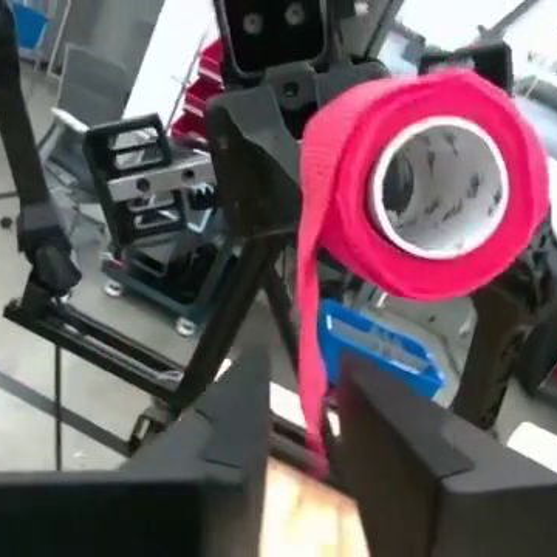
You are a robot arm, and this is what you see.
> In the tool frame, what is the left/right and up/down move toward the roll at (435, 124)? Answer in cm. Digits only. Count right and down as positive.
(2.5, -5.0)
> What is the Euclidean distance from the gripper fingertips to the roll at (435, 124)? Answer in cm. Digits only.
5.7
